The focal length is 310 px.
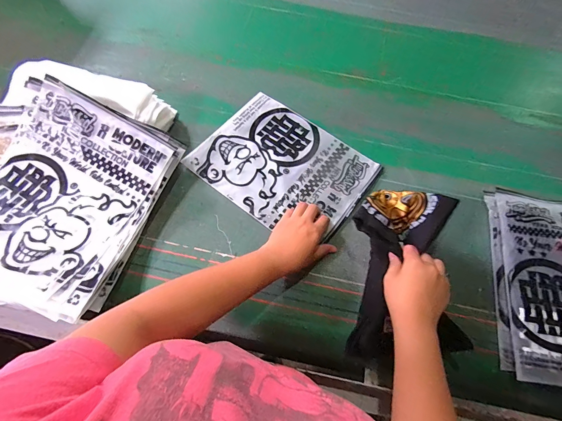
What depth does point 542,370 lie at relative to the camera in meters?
0.472

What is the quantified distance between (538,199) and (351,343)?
0.440m

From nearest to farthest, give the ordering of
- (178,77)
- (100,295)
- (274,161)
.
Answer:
(100,295), (274,161), (178,77)

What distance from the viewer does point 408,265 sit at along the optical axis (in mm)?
437

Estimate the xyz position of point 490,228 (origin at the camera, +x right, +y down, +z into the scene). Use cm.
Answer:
(38.5, 3.3, 58.0)

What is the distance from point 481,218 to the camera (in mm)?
593

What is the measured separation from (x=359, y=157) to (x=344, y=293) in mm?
281

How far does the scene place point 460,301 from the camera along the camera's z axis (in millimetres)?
555

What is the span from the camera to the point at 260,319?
51.6 centimetres

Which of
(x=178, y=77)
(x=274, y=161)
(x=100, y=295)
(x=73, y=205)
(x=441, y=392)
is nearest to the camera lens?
(x=441, y=392)

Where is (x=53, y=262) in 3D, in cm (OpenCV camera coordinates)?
(-34.9, 8.0, 48.4)

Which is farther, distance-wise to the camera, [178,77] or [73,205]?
[178,77]

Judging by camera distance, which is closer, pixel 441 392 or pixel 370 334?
pixel 441 392

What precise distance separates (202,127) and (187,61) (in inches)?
8.41

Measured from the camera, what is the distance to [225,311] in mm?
422

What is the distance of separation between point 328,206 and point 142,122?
38.4 cm

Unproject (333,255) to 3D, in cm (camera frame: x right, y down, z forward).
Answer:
(9.4, 7.9, 56.0)

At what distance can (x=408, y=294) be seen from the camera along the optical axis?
0.415 metres

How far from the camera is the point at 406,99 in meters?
0.734

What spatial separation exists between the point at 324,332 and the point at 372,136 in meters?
0.412

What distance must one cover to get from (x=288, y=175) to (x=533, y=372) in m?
0.503

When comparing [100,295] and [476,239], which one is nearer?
[100,295]

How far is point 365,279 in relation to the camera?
537 mm
